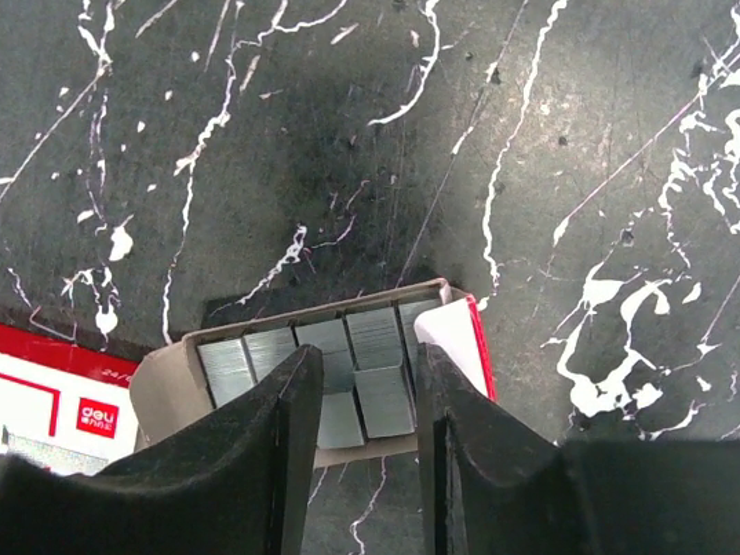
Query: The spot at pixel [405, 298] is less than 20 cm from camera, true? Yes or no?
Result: yes
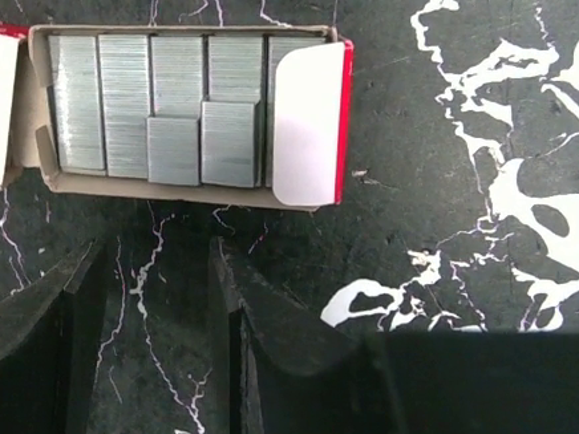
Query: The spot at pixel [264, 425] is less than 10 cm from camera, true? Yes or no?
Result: yes
